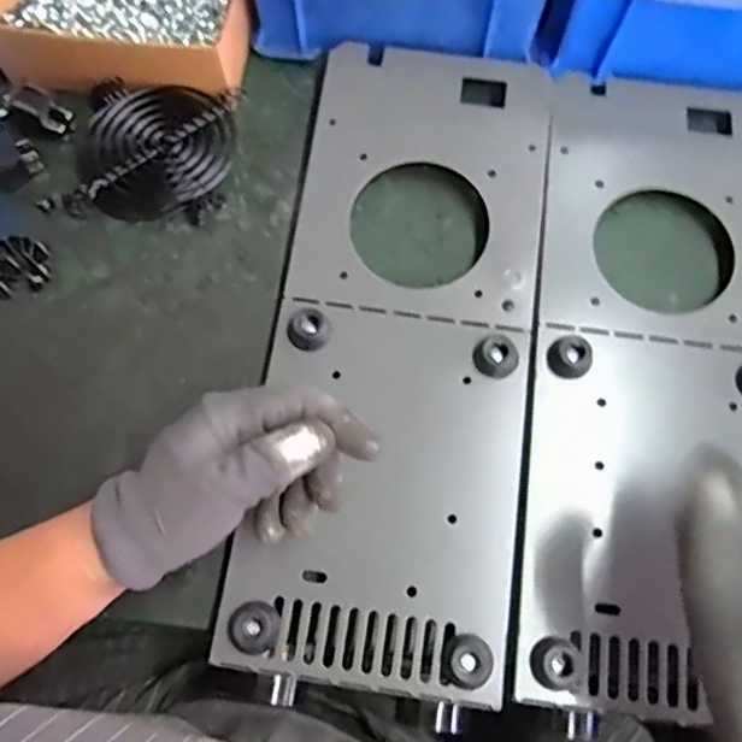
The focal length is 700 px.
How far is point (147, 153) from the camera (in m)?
0.441
